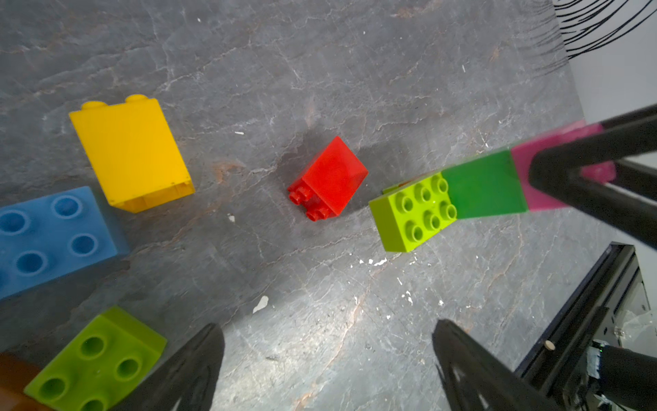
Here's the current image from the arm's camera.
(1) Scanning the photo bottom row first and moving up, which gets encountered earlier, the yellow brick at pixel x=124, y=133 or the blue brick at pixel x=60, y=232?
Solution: the blue brick
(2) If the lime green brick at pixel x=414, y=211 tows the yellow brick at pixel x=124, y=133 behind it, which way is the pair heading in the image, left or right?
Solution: right
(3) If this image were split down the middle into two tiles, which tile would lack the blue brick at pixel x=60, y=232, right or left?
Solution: right
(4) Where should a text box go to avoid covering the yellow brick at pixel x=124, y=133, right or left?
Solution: right
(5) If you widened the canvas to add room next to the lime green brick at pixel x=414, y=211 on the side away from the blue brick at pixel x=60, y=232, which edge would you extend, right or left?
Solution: right
